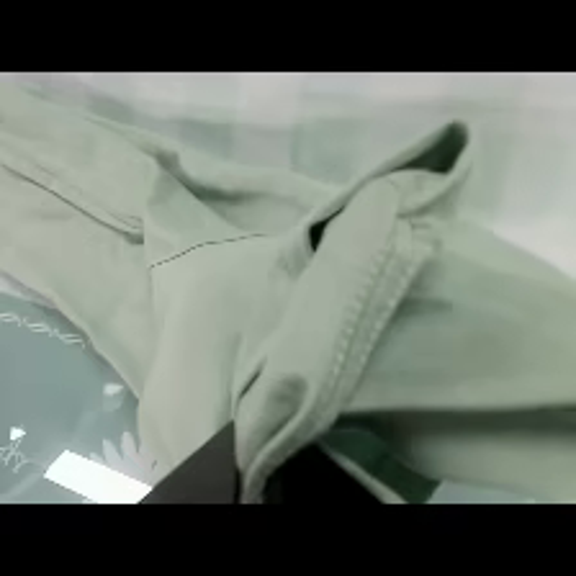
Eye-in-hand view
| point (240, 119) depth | 36.4 centimetres |
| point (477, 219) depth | 30.5 centimetres |
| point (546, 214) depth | 28.8 centimetres |
